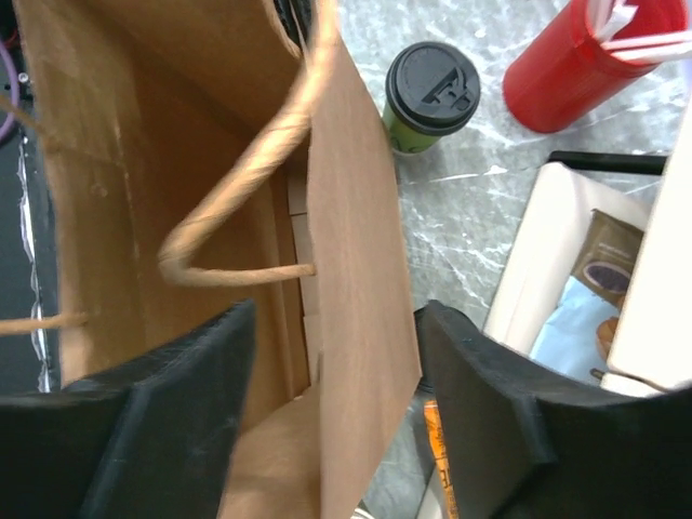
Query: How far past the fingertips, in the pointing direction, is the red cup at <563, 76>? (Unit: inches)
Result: Looks like 13.3 inches.
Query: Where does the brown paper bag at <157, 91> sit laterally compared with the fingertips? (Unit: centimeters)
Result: 11.1 centimeters to the left, roughly.
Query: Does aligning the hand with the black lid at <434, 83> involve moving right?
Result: Yep
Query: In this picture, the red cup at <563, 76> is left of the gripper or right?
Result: Going by the photo, right.
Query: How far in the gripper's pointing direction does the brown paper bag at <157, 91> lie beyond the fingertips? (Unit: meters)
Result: The brown paper bag at <157, 91> is 0.151 meters ahead.
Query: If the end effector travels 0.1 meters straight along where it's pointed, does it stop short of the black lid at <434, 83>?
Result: Yep
